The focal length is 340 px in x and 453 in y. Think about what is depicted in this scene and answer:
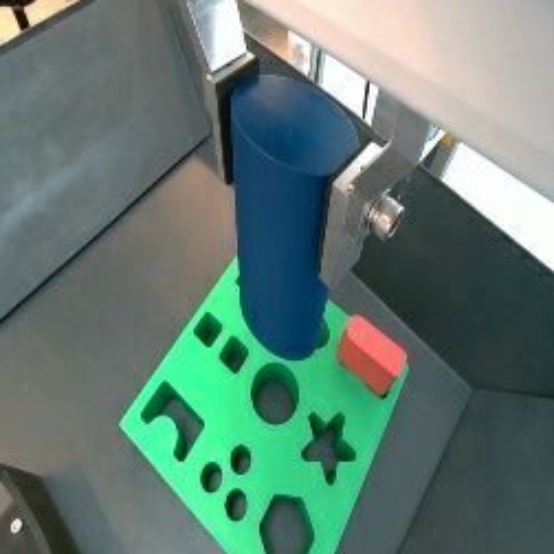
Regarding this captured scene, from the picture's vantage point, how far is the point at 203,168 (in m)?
0.562

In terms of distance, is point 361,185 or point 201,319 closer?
point 361,185

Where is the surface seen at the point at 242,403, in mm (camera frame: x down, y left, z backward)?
(103, 37, -372)

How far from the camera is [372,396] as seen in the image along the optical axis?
381 mm

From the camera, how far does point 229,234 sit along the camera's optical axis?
515 mm

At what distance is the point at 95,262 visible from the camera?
1.596ft

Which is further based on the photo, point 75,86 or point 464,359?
point 75,86

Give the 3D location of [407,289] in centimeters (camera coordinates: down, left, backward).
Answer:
(1.2, -17.0, -44.8)

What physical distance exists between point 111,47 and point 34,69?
0.106 metres

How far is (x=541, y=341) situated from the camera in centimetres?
36.2

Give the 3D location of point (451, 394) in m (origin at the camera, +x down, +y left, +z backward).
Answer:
(0.112, -0.221, -0.437)

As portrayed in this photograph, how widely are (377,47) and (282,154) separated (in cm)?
5.4

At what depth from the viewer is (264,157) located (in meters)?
0.124

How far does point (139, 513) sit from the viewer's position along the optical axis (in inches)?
14.54

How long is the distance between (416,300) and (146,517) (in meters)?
0.376

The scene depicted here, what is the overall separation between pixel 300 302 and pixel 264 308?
0.73 inches

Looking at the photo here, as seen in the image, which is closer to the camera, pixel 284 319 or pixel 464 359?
pixel 284 319

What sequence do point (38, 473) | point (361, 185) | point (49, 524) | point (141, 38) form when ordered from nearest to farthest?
point (361, 185) → point (49, 524) → point (38, 473) → point (141, 38)

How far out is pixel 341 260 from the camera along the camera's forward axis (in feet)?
0.449

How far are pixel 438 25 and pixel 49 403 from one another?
48.7 cm

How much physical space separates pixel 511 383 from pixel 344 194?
399mm

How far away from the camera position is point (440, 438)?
1.364 feet

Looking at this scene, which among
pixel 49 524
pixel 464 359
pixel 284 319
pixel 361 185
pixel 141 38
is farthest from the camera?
pixel 141 38
